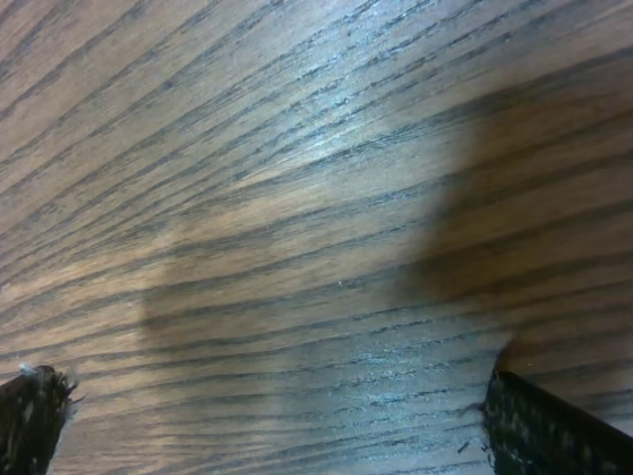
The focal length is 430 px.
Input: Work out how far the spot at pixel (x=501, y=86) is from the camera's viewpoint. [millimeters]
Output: Approx. 81 millimeters.
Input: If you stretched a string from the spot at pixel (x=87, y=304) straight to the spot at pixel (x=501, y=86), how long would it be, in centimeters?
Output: Approx. 12.1 centimeters.
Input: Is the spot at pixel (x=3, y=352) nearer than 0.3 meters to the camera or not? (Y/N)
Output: Y.
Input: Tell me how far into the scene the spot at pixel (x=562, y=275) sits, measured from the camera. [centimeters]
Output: Approx. 8.9 centimeters.
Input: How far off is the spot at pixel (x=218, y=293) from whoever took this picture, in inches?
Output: Approx. 4.3 inches.
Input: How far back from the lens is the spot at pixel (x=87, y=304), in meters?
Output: Approx. 0.124 meters.
